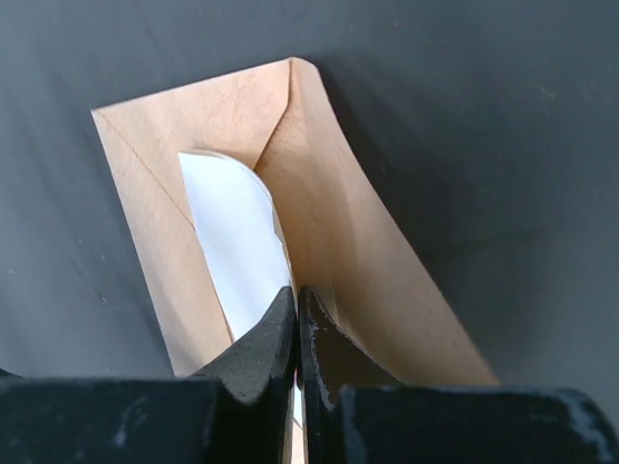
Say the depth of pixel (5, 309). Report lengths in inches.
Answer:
Pixel (5, 309) sits about 14.7 in away.
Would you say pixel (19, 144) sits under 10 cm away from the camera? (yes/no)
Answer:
No.
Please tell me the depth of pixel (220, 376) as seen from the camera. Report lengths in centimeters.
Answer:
I'd estimate 7.6 cm.
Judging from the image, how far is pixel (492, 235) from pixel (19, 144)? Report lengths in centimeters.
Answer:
They're about 26.1 cm apart.
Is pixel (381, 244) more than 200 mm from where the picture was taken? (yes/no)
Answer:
No.
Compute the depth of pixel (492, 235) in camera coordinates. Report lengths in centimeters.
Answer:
The depth is 10.7 cm.
